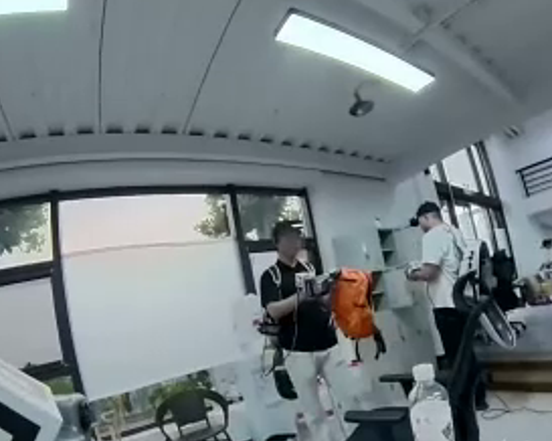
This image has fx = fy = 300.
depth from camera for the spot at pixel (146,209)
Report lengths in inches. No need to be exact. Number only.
117
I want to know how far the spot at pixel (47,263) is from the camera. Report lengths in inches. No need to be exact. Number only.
95
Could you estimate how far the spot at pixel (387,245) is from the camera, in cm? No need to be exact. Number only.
315
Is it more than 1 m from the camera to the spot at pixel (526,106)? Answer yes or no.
Yes.
